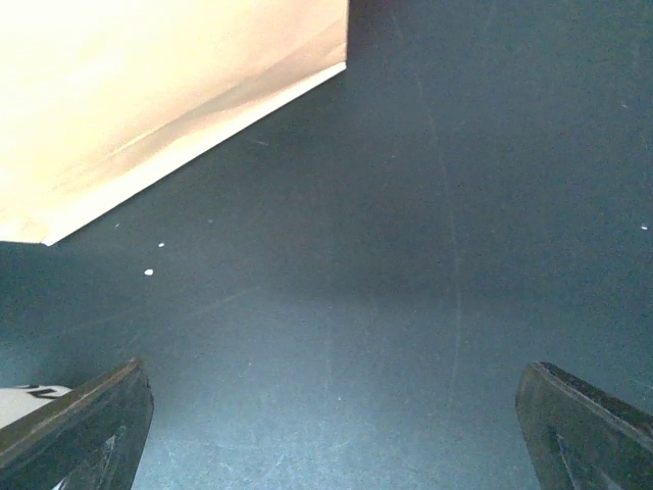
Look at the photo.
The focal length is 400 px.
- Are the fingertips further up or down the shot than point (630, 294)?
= down
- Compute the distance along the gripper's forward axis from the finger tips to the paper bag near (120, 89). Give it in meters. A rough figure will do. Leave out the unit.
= 0.08
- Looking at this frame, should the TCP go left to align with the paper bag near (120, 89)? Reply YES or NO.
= YES
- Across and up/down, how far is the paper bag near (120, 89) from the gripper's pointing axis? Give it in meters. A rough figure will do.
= 0.08 to the left / 0.06 up
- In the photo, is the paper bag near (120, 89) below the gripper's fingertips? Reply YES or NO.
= NO
